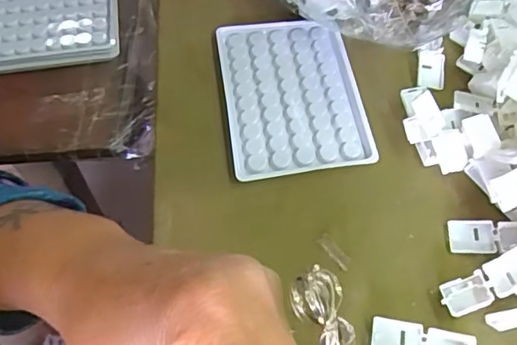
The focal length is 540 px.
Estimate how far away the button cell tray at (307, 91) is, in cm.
37.8
